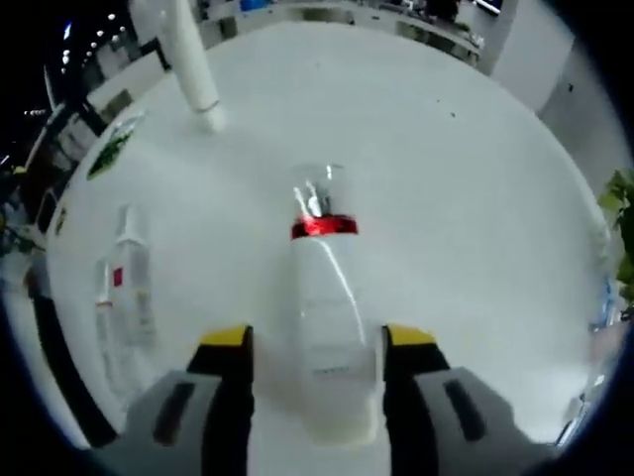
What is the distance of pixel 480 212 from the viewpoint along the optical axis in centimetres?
15.5

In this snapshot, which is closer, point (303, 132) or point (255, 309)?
point (255, 309)

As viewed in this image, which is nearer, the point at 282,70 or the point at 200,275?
the point at 200,275

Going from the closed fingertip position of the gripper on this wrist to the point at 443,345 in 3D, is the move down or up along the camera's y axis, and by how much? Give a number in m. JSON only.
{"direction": "down", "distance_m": 0.024}

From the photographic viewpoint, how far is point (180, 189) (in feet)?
0.533

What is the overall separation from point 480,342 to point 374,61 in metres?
0.448

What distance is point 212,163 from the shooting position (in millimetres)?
174

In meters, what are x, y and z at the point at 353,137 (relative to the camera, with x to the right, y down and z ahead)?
(0.034, -0.096, 0.185)

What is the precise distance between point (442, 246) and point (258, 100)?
0.260m

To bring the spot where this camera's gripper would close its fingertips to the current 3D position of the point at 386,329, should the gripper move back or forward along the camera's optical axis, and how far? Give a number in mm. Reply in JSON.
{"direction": "back", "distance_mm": 31}

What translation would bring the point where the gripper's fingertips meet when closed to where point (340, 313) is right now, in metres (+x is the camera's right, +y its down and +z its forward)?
(-0.001, -0.018, -0.034)

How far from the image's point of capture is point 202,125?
0.656 feet

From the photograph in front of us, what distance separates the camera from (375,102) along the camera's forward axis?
0.698 ft

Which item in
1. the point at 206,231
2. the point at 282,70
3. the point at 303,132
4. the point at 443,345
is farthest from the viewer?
the point at 282,70

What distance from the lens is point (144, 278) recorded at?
0.120m

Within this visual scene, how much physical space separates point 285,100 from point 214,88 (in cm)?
9.1

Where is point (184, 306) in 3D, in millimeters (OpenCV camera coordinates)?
(-99, 53, 124)

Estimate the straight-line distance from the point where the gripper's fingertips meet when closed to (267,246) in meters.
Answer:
0.068

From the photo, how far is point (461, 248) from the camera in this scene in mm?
142

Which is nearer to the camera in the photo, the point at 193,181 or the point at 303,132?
the point at 193,181

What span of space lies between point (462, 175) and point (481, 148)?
0.090 metres

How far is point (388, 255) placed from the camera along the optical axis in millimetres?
140

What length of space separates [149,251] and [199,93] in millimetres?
157

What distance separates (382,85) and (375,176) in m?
0.187

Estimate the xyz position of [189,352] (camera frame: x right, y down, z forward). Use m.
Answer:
(-0.093, 0.084, 0.111)

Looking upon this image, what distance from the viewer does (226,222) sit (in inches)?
5.87

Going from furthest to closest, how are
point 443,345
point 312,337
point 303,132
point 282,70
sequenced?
1. point 282,70
2. point 303,132
3. point 443,345
4. point 312,337
